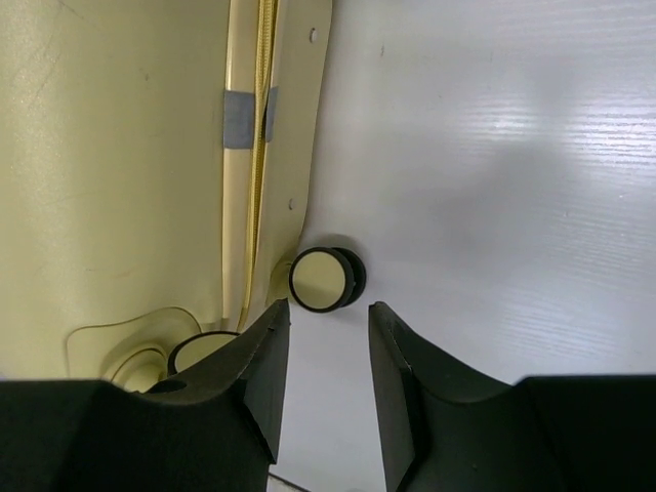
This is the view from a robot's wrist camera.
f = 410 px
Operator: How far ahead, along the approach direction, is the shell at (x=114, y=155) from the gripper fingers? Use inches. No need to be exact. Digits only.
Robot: 3
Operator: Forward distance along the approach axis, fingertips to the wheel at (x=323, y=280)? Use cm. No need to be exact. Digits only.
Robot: 12
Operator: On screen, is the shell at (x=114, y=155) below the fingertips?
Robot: no
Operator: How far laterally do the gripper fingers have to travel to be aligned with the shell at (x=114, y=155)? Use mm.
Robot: left 99
